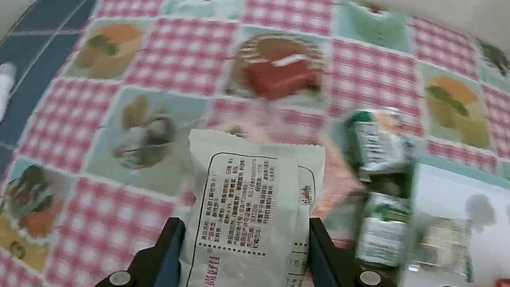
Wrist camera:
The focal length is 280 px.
In image coordinates, must the pale packet move up or down to reach the red snack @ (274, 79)?
Answer: up
In terms of width, is the red snack larger than 2 cm? Answer yes or no.
Answer: yes
Would carrying the red snack to the pale packet move it farther from the camera or closer to the camera?
Answer: closer
